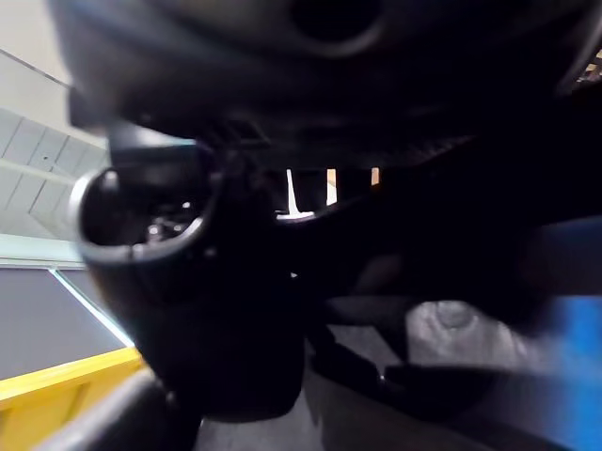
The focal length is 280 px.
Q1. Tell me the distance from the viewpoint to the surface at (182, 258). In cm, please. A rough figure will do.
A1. The z-distance from the camera to the surface at (182, 258) is 5 cm.

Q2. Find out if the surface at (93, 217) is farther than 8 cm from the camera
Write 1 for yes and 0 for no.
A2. 0

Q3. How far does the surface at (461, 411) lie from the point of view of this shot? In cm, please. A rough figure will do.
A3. Seen from the camera, the surface at (461, 411) lies at a depth of 7 cm.

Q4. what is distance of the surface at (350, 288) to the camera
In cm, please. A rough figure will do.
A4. The distance from the camera to the surface at (350, 288) is 8 cm.

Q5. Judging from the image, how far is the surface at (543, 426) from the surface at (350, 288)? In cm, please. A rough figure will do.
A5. The distance separating the surface at (543, 426) and the surface at (350, 288) is roughly 5 cm.

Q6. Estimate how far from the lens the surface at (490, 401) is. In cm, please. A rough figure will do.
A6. From the viewpoint of this photo, the surface at (490, 401) is 7 cm away.

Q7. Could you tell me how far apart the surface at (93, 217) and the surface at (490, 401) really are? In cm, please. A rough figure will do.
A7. The estimated distance from the surface at (490, 401) to the surface at (93, 217) is 9 cm.

